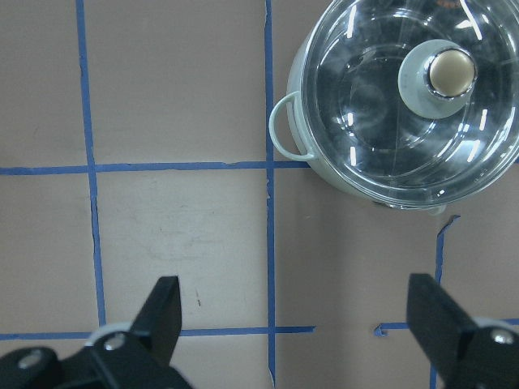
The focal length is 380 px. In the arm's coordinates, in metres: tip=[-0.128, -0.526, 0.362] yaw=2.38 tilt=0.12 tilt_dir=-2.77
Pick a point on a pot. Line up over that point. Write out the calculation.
Pot: at (411, 99)
Going straight down, the gripper lands at: (267, 195)
Offset right in the picture ≈ 0.127 m
Offset up in the picture ≈ 0.103 m
Picture right, in the arm's axes = (cos(yaw), sin(yaw)) = (cos(2.38), sin(2.38)) = (-0.724, 0.690)
Picture up, in the arm's axes = (-sin(yaw), cos(yaw)) = (-0.690, -0.724)
Move = offset right * picture right + offset up * picture up = 0.127 * (-0.724, 0.690) + 0.103 * (-0.690, -0.724) = (-0.163, 0.013) m
Goal = tip + move = (-0.128, -0.526) + (-0.163, 0.013) = (-0.291, -0.513) m
Distance to move = sqrt((-0.163)^2 + 0.013^2) = 0.164 m
Lined up already (within 0.02 m)? 0.164 >= 0.02, so no
